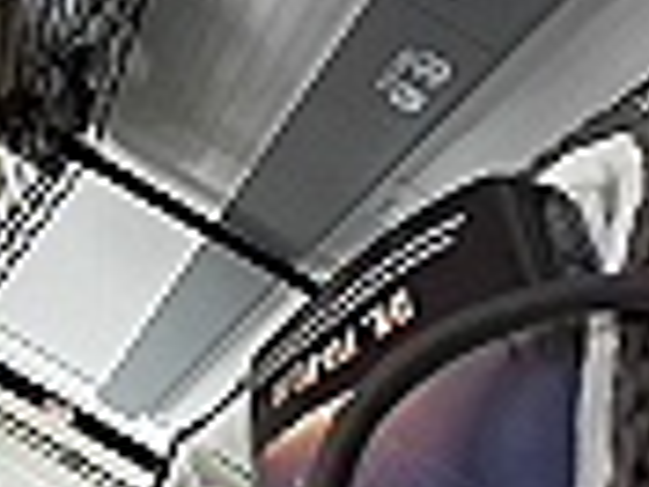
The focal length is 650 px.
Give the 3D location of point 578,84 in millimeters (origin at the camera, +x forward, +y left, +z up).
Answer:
(659, -232, 148)

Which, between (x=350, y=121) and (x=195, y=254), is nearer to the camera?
(x=350, y=121)

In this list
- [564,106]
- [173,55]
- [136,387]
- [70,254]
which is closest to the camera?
[564,106]

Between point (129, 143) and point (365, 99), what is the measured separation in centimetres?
40.0

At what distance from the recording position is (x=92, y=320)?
1372 mm

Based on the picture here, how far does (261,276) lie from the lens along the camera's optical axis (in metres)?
0.98

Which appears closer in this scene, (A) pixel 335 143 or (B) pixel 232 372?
(A) pixel 335 143

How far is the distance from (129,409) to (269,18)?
1186 millimetres

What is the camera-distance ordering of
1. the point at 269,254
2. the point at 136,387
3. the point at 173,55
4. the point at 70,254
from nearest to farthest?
the point at 173,55 → the point at 269,254 → the point at 70,254 → the point at 136,387

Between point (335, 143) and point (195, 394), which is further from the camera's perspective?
point (195, 394)

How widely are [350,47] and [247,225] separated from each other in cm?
33.7

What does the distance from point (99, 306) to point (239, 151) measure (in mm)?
625

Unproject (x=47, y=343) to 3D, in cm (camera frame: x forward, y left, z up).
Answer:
(154.4, 70.1, -25.4)

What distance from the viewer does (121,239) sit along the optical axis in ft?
3.61

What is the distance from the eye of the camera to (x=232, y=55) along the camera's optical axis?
0.76 metres

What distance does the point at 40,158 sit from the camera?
0.72 meters

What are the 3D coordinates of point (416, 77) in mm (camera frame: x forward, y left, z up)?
(656, -86, 161)

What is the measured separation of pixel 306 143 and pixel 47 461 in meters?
2.55

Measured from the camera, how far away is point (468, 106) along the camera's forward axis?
2.333 ft

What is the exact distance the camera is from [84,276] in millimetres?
1234

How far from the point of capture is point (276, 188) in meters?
0.84

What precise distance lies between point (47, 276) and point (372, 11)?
0.95 meters

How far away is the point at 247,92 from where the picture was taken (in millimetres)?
790
